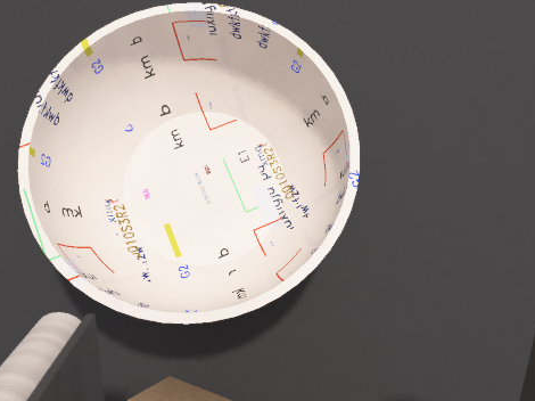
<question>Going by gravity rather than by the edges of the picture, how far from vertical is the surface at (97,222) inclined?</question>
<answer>38°</answer>
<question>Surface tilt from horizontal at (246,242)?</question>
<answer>0°</answer>
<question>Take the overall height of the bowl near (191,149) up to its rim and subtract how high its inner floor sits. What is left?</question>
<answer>4.2 cm</answer>
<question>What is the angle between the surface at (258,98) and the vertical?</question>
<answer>39°</answer>
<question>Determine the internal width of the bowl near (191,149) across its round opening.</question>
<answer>10.5 cm</answer>
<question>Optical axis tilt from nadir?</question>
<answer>15°</answer>
